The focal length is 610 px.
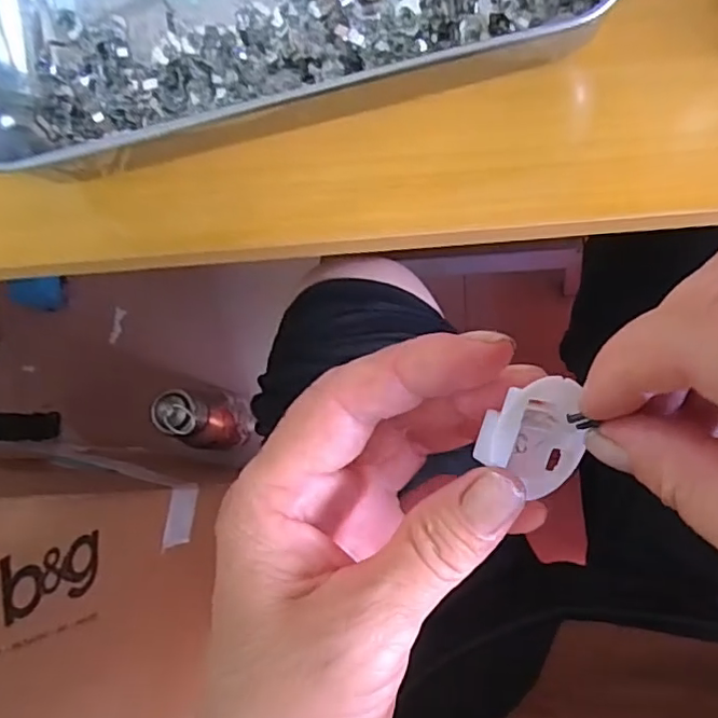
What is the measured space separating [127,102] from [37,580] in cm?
30.3

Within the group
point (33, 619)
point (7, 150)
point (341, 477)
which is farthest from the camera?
point (33, 619)

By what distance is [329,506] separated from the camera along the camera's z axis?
0.164 m

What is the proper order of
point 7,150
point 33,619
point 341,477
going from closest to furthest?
point 341,477 → point 7,150 → point 33,619

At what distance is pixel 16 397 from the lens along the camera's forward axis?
3.030 feet

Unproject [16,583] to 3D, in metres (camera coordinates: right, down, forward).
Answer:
(-0.208, 0.147, 0.408)

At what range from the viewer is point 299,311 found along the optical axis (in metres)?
0.390

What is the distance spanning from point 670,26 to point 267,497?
0.793 ft

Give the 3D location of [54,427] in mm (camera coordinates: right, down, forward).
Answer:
(-305, 84, 703)

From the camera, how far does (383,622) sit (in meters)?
0.132

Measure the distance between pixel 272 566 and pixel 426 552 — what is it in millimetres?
38

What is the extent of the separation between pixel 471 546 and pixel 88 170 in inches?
8.50

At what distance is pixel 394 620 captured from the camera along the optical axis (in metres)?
0.133

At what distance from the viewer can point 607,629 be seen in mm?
240

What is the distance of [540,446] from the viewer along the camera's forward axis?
6.06 inches

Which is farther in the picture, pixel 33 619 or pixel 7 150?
pixel 33 619

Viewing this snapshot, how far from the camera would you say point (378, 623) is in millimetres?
132

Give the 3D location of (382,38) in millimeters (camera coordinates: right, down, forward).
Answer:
(14, -120, 270)

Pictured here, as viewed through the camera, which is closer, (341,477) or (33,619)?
(341,477)

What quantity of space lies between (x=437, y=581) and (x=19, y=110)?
268 millimetres

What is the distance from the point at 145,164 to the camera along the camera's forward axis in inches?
11.04
